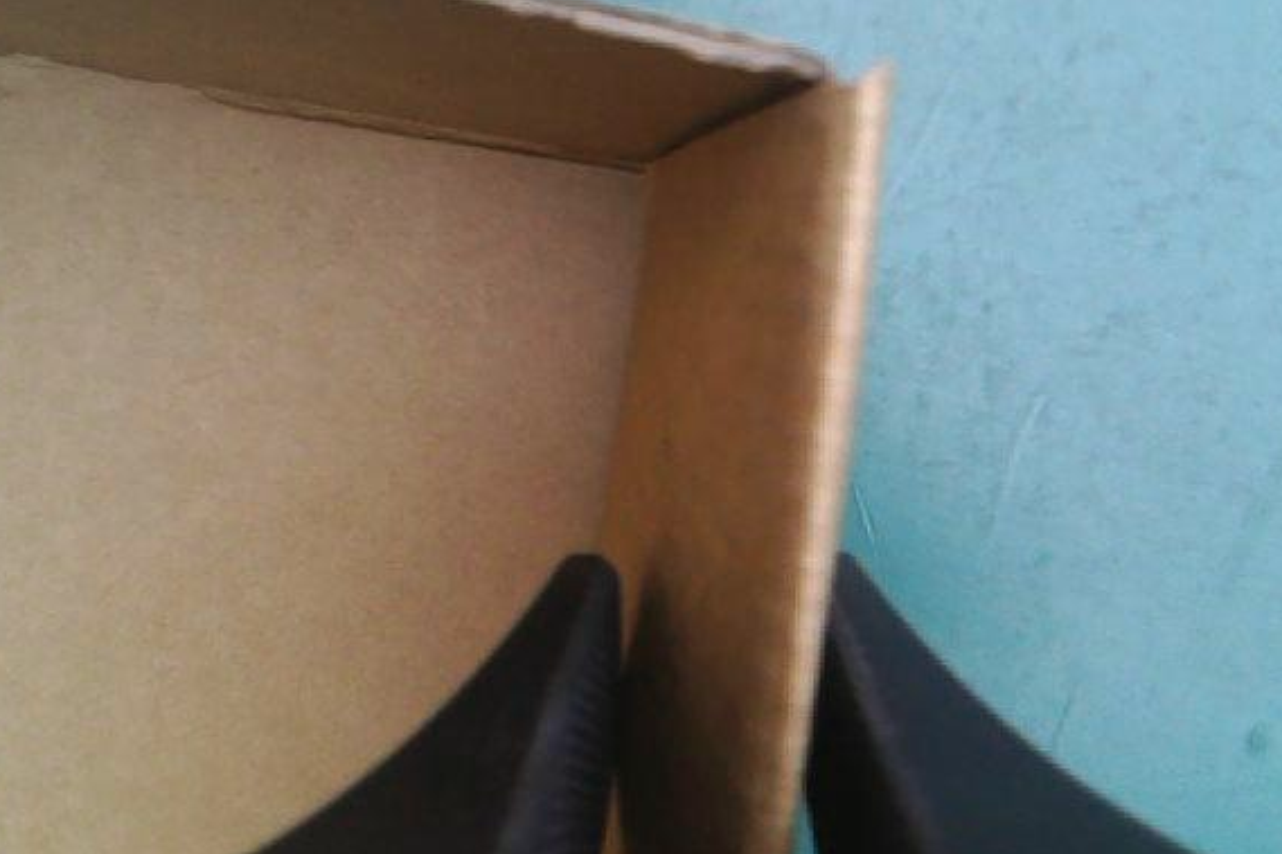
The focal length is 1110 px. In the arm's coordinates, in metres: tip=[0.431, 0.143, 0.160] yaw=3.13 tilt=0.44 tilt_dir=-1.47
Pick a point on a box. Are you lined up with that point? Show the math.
Box: pixel (307, 348)
Where the gripper would land: (716, 555)
Gap right in the image ≈ -0.063 m
Gap up in the image ≈ 0.034 m
Image right, in the arm's axes = (cos(yaw), sin(yaw)) = (cos(3.13), sin(3.13)) = (-1.000, 0.012)
Image up, in the arm's axes = (-sin(yaw), cos(yaw)) = (-0.012, -1.000)
Move = gap right · image right + gap up · image up = -0.063 · (-1.000, 0.012) + 0.034 · (-0.012, -1.000) = (0.063, -0.035) m
Target = tip + move = (0.431, 0.143) + (0.063, -0.035) = (0.494, 0.108) m
Length of the move = √(0.063² + (-0.035)²) = 0.072 m
Lined up (within 0.02 m)? 0.072 ≥ 0.02, so no
